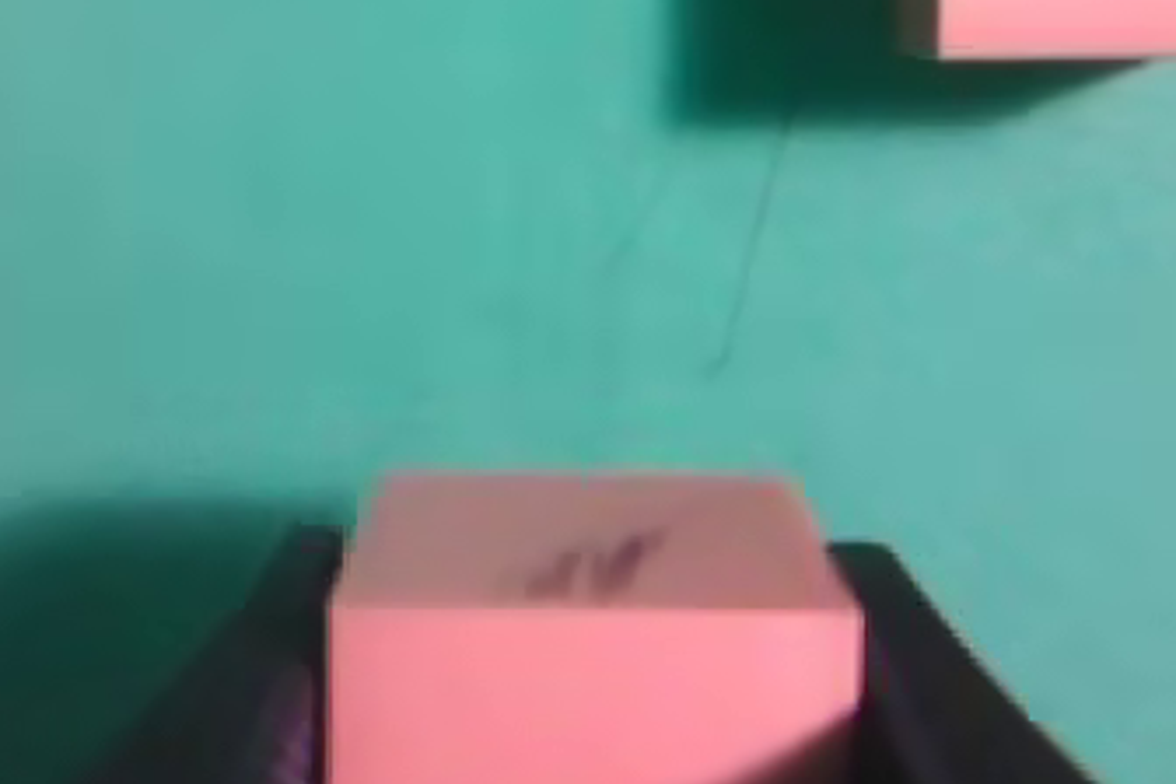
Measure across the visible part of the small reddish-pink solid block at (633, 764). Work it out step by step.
Actual span ≈ 3.0 cm
Endpoints: (327, 764), (845, 764)
Apparent span = 845 - 327 = 518 px
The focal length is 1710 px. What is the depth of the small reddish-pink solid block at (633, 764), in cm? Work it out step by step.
Depth = focal length · actual span / apparent span = 1710 · 3.0 / 518 = 9.9 cm
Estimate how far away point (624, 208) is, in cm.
17.7
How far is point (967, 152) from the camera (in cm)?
17.5
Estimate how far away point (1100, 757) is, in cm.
17.9
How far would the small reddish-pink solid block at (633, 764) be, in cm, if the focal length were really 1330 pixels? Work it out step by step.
Depth = focal length · actual span / apparent span = 1330 · 3.0 / 518 = 7.7 cm
